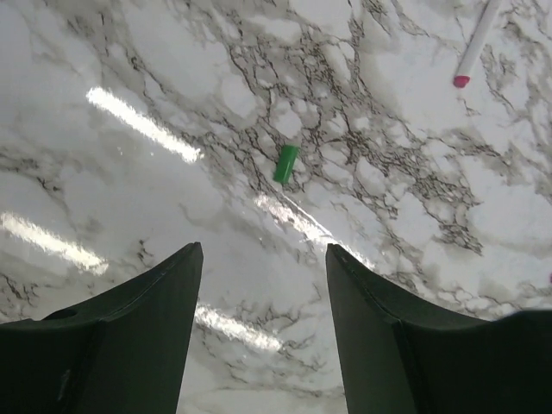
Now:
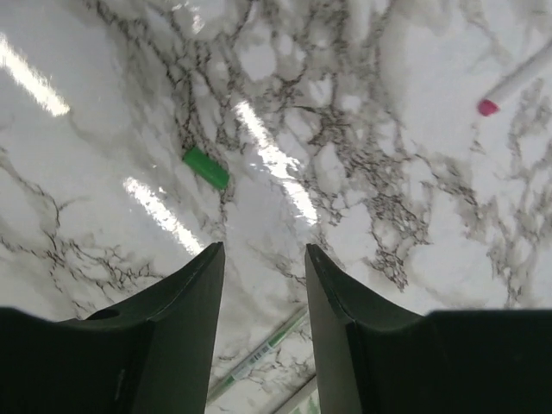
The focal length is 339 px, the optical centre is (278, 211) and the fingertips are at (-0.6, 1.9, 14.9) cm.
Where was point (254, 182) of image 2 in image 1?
[321, 208]
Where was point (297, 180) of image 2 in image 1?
[351, 194]
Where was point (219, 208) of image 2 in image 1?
[304, 240]
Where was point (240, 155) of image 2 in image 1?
[303, 193]
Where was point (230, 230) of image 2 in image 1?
[319, 254]
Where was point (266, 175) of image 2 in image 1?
[327, 200]
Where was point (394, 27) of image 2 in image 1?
[365, 62]
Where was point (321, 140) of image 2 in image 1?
[354, 158]
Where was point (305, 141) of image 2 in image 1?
[343, 163]
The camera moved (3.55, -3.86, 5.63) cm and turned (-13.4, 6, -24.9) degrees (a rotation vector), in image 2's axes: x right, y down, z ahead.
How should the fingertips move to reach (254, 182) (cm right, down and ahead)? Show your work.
Same point in image 1: (321, 208)
Lens distortion: small
Without the rotation = (321, 208) rotated by (13.4, -6, 24.9) degrees = (301, 141)
Parallax in x = 301 - 254 = 47 px
Pixels from centre = 301 - 278 = 23 px
Depth = (focal length * move right - pixels from centre * move ahead) / parallax = (339 * 3.55 - 23 * 5.63) / 47 = (1203.45 - 129.49) / 47 = 1073.96 / 47 = 22.9 cm
Right of the camera = (x - centre x) * depth / focal length = (254 - 278) * 22.9 / 339 = -1.6 cm
Down from the camera = (y - centre y) * depth / focal length = (182 - 211) * 22.9 / 339 = -2.0 cm
From the fingertips = (right, down, depth) - fingertips = (-1.6, -2.0, 22.9) - (-0.6, 1.9, 14.9) = (-1.0, -3.9, 8.0) cm
Is that point where the fingertips would close? no
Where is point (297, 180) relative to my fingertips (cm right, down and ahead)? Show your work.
Same point in image 1: (351, 194)
Lens distortion: small
Without the rotation = (351, 194) rotated by (13.4, -6, 24.9) degrees = (335, 141)
Parallax in y = 141 - 180 = -39 px
Pixels from centre = 141 - 211 = -70 px
Depth = (focal length * move down - pixels from centre * move ahead) / parallax = (339 * (-3.86) - (-70) * 5.63) / (-39) = (-1308.54 - (-394.1)) / (-39) = -914.44 / (-39) = 23.4 cm
Right of the camera = (x - centre x) * depth / focal length = (297 - 278) * 23.4 / 339 = 1.3 cm
Down from the camera = (y - centre y) * depth / focal length = (180 - 211) * 23.4 / 339 = -2.1 cm
From the fingertips = (right, down, depth) - fingertips = (1.3, -2.1, 23.4) - (-0.6, 1.9, 14.9) = (1.9, -4.0, 8.5) cm
Is that point where the fingertips would close? no
